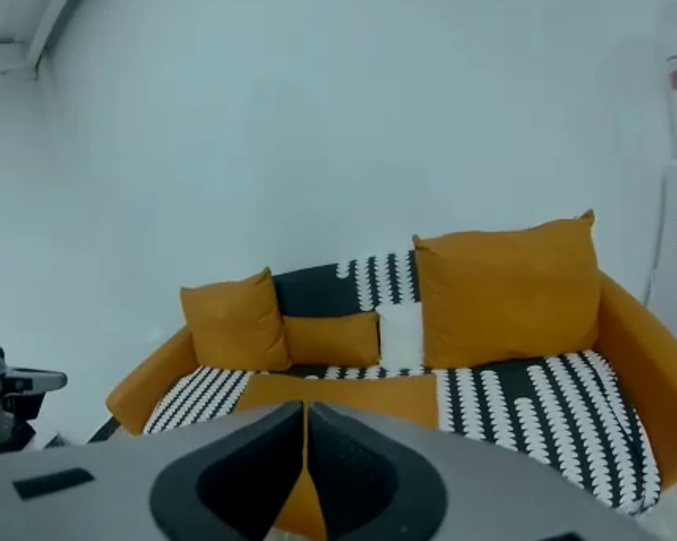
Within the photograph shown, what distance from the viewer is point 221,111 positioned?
71.2cm

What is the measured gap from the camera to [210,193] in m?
0.85

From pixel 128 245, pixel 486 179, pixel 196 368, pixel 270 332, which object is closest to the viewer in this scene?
pixel 486 179

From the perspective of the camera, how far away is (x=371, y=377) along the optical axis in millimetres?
688

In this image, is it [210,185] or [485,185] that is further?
[210,185]

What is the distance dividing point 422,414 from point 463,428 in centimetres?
13.1

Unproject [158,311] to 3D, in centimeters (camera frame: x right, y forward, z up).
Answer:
(-114.4, 124.9, -25.6)

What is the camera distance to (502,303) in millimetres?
526

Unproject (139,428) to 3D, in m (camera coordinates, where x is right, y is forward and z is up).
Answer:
(-0.752, 0.614, -0.612)

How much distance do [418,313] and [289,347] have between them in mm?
454

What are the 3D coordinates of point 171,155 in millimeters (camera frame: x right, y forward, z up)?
(-698, 818, 509)

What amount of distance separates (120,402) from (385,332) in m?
1.00

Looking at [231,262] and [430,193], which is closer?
[430,193]

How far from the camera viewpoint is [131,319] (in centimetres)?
135.2

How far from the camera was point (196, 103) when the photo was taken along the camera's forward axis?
71.0 centimetres

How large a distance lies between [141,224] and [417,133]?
1330mm

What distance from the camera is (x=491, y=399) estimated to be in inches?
19.53

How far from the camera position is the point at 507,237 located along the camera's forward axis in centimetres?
55.1

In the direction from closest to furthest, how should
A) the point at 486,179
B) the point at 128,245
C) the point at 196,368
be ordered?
the point at 486,179 < the point at 196,368 < the point at 128,245

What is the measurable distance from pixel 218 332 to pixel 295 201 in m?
0.57

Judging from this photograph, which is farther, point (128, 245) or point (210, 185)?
point (128, 245)

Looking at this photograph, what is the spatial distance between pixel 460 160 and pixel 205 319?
40.82 inches

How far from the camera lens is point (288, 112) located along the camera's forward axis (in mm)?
684
